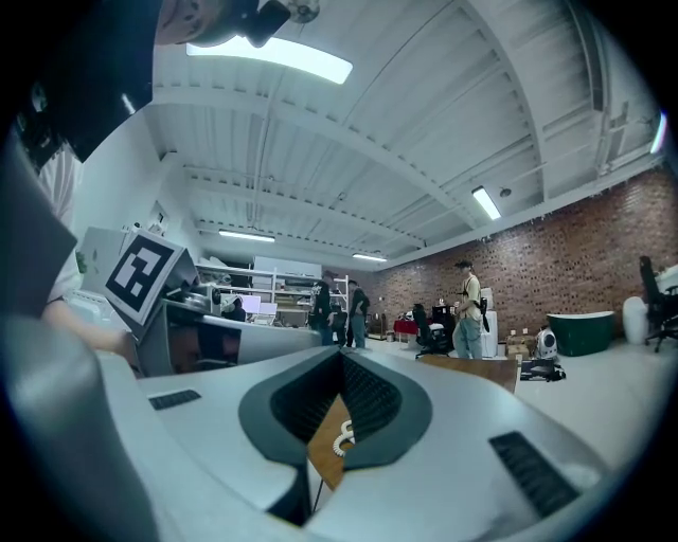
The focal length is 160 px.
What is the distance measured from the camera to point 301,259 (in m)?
4.23

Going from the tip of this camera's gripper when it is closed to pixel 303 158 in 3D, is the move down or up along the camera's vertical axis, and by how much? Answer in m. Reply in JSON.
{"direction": "up", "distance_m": 1.384}

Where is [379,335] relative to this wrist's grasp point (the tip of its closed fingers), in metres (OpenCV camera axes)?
(1.286, 2.118, 4.780)

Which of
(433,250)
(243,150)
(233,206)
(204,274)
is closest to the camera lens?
(243,150)

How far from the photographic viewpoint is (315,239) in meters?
3.96

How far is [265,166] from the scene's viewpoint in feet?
5.71

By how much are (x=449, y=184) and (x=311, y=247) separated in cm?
323.2

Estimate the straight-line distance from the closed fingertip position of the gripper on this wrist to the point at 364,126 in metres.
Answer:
1.91

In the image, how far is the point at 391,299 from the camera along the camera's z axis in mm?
5036

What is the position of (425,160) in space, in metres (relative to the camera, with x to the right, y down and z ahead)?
(1.053, -1.343, 1.620)

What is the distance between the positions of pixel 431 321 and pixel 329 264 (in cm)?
311.4

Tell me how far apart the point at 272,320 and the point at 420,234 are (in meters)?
3.64

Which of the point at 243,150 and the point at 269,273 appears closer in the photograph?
the point at 243,150

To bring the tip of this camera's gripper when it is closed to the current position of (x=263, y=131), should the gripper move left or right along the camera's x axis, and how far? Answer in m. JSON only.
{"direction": "left", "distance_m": 0.691}

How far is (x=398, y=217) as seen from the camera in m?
2.92

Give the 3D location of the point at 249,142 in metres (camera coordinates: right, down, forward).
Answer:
(-1.010, -1.403, 1.355)

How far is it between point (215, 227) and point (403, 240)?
172.40 inches

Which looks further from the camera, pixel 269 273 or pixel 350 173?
pixel 269 273

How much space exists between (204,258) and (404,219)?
487.2cm

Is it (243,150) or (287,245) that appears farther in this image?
(287,245)

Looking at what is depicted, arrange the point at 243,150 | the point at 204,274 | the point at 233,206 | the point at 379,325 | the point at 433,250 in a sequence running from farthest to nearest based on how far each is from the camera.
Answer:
1. the point at 379,325
2. the point at 433,250
3. the point at 204,274
4. the point at 233,206
5. the point at 243,150

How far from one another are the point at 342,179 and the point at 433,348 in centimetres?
359.0

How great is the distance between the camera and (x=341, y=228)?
11.137 feet

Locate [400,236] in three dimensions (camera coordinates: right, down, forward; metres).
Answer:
(1.418, -0.747, 3.566)

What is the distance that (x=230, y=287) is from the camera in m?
2.80

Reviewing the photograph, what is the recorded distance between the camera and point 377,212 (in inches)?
109.91

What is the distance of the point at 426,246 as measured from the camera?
4028mm
